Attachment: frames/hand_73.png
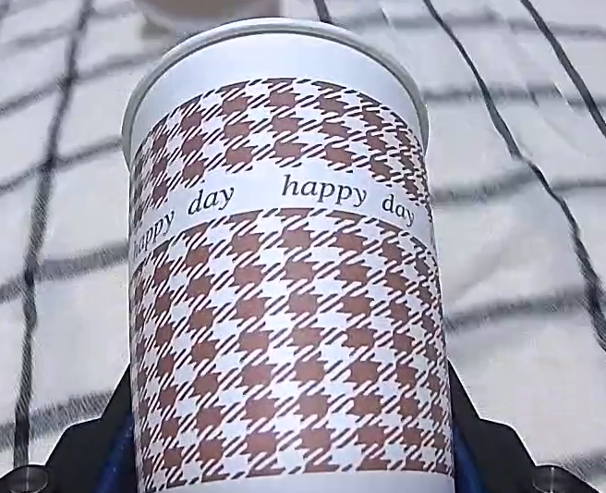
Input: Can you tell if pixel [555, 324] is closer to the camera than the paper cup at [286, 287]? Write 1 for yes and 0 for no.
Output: 0
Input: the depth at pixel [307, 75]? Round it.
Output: 10 centimeters.
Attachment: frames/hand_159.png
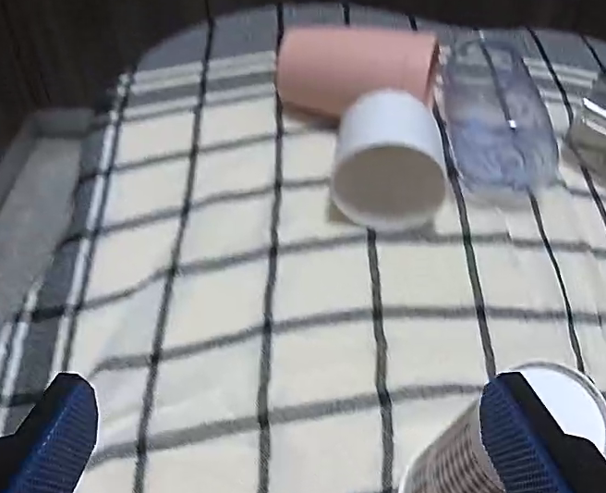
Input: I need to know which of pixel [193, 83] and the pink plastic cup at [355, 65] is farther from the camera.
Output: Pixel [193, 83].
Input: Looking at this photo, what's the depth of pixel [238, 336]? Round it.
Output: 30 centimeters.
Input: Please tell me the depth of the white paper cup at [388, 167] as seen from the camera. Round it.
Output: 32 centimeters.
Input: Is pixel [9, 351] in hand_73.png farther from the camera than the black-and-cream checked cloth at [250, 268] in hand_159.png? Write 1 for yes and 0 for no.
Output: 0
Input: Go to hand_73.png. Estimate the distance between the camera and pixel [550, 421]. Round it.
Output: 14 centimeters.
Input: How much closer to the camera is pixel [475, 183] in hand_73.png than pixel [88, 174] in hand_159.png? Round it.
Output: 18 centimeters.
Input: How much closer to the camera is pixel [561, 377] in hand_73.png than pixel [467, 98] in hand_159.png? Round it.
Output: 23 centimeters.
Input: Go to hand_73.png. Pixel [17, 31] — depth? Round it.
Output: 27 centimeters.
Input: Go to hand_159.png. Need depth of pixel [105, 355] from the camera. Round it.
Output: 29 centimeters.
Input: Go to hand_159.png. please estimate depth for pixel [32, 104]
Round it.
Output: 105 centimeters.
